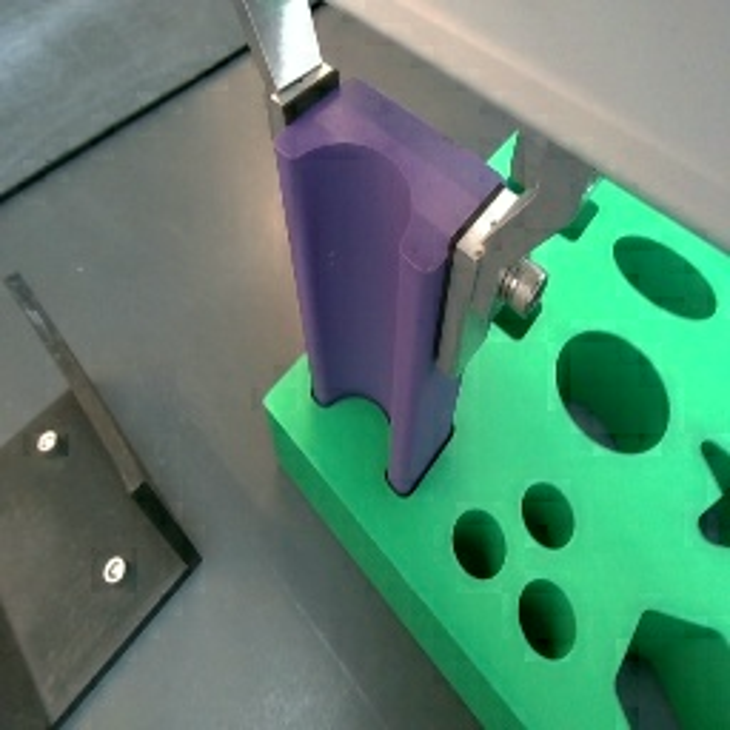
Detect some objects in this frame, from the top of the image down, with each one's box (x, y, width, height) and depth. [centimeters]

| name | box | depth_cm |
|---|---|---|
| green shape sorting board | [265, 180, 465, 550] | 17.8 |
| black metal bracket | [0, 274, 200, 456] | 22.3 |

